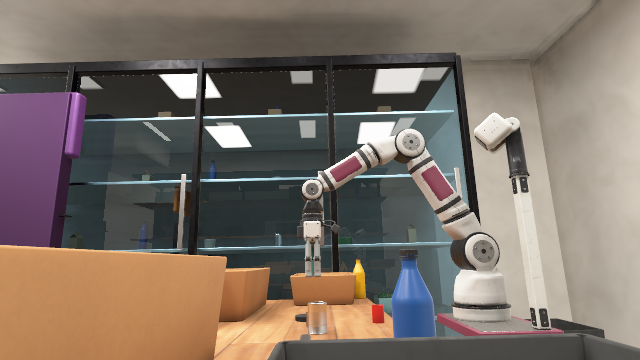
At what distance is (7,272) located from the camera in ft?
0.83

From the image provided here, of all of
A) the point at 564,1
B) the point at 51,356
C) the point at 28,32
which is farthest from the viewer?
the point at 28,32

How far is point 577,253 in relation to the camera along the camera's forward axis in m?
3.87

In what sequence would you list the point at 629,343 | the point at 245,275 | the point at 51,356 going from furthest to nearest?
the point at 629,343
the point at 245,275
the point at 51,356

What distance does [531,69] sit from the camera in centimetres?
461.5

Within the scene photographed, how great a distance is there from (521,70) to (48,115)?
4887mm

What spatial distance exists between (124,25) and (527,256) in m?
4.10

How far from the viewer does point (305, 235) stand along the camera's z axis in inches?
42.89

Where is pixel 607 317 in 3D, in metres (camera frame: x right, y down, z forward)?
(2.738, 1.310, 3.482)

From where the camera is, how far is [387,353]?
34.4 centimetres

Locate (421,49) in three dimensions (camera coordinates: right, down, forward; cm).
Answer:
(117.4, -150.9, 422.7)

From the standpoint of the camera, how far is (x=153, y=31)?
3.78 meters

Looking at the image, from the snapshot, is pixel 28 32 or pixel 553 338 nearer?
pixel 553 338

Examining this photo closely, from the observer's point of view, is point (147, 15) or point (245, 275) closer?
point (245, 275)

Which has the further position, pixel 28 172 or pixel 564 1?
pixel 564 1

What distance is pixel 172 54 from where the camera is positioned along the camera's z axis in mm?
4201

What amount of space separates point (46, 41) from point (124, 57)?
73.7cm

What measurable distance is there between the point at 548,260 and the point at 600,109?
162.8 cm

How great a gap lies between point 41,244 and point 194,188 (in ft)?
3.54

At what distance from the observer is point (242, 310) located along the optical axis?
1.32 m

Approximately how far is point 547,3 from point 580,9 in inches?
15.70

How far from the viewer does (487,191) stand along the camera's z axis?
413.2 centimetres

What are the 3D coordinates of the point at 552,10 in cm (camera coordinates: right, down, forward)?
(229.7, -167.5, 361.3)
